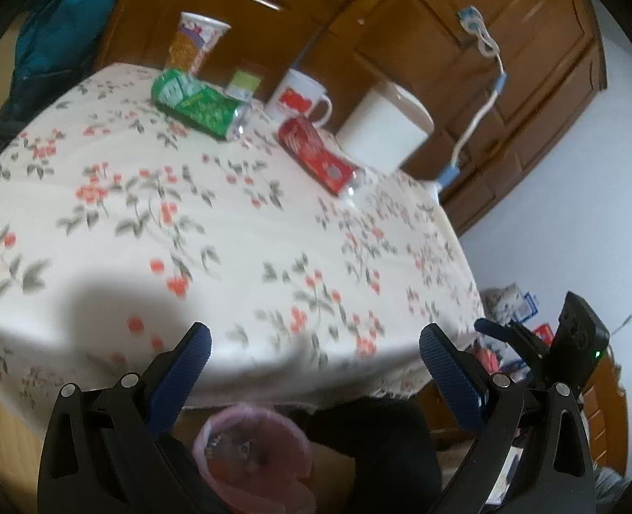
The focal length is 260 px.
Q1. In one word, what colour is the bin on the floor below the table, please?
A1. Pink

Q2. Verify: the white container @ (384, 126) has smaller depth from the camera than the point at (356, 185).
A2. no

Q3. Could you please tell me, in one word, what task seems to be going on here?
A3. Tidying

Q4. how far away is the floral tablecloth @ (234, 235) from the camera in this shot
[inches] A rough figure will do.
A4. roughly 9 in

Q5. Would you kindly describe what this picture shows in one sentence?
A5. A gripper with two dark fingers faces a table covered with a floral cloth, on which there are a green item and a red can lying on their sides, a mug, a paper cup and a white container, with a pink bin below.

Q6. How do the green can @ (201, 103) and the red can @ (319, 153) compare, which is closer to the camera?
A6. the green can

